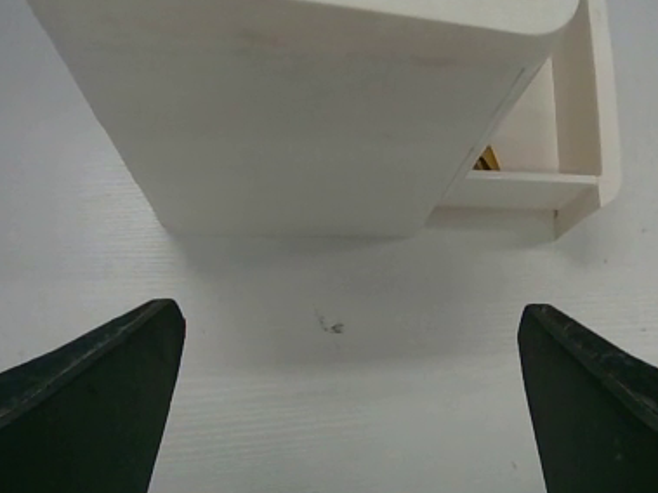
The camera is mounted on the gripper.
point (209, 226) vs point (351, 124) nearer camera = point (351, 124)
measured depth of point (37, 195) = 45.9 cm
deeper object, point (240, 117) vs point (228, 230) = point (228, 230)
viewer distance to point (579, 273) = 46.4 cm
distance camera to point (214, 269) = 45.2 cm
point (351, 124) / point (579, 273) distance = 24.7 cm
